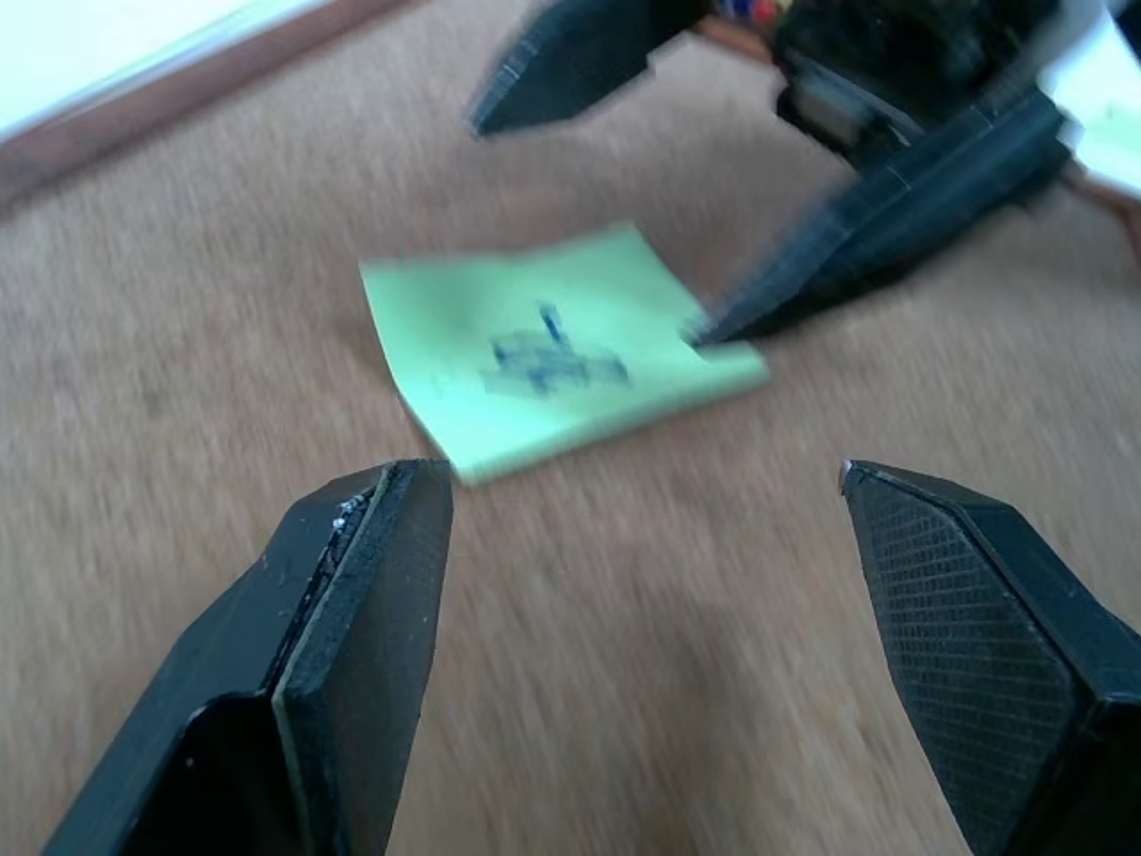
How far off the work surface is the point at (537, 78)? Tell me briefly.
Its height is 37 mm.
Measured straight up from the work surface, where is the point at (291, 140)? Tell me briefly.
Its height is 0 mm.
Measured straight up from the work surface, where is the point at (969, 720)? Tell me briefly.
It's 44 mm up.
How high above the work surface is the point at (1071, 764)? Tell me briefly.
Its height is 56 mm.
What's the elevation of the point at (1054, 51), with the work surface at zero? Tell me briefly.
It's 73 mm up.
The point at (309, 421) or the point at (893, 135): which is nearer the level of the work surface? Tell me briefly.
The point at (309, 421) is lower.
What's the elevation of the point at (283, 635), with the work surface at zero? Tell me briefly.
It's 49 mm up.
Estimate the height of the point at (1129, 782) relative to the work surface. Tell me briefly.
It's 58 mm up.
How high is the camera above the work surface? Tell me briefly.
The camera is at 110 mm.
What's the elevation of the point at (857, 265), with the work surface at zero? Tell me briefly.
Its height is 47 mm.
